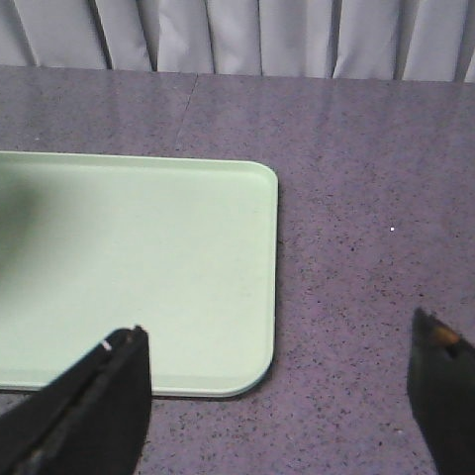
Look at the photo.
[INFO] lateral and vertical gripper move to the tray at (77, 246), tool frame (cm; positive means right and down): -16.6, 9.2
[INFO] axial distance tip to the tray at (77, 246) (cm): 28.5
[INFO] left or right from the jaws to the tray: left
